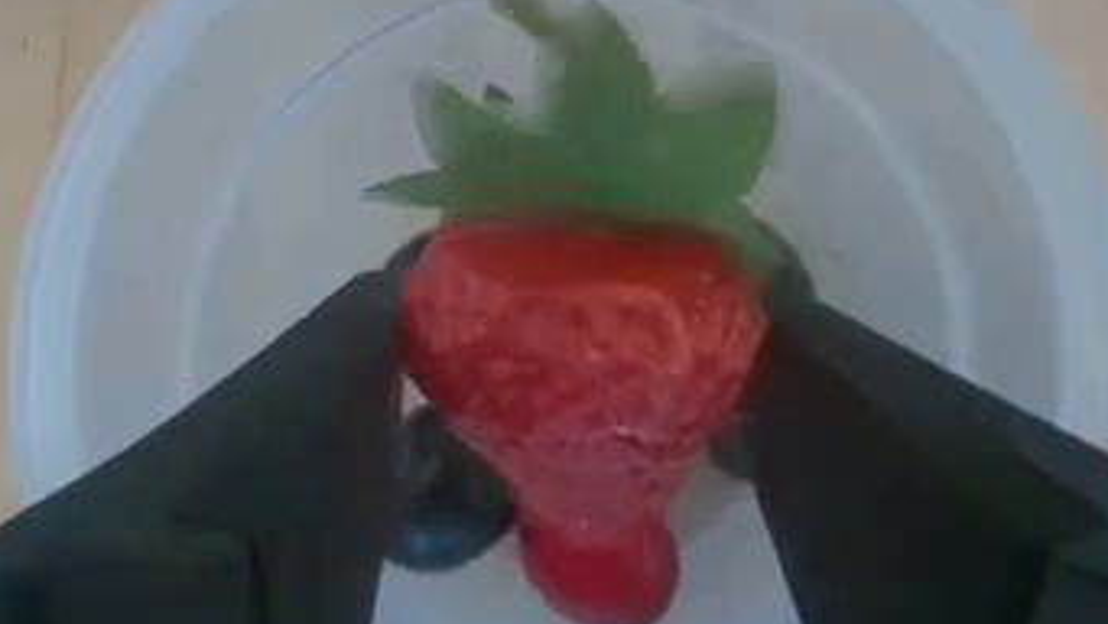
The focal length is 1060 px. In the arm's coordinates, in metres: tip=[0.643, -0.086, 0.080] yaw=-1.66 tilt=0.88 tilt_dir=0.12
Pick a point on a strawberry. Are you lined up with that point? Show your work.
Strawberry: at (596, 261)
Spot straight below the gripper: (561, 353)
Offset right in the picture ≈ 0.006 m
Offset up in the picture ≈ 0.003 m
Picture right, in the arm's axes = (cos(yaw), sin(yaw)) = (cos(-1.66), sin(-1.66)) = (-0.089, -0.996)
Picture up, in the arm's axes = (-sin(yaw), cos(yaw)) = (0.996, -0.089)
Move = offset right · picture right + offset up · picture up = 0.006 · (-0.089, -0.996) + 0.003 · (0.996, -0.089) = (0.002, -0.006) m
New position = tip + move = (0.643, -0.086) + (0.002, -0.006) = (0.645, -0.092) m
Distance to move = √(0.002² + (-0.006)²) = 0.006 m
Lined up (within 0.02 m)? 0.006 < 0.02, so yes
